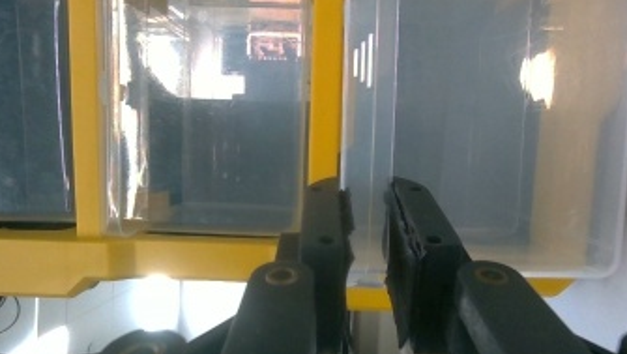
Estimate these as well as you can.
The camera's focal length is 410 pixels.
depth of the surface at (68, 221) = 17 cm
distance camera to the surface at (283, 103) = 18 cm
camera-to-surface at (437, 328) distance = 8 cm
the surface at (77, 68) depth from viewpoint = 16 cm
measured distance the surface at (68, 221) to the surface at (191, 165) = 5 cm
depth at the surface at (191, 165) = 18 cm
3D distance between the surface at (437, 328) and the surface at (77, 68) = 16 cm
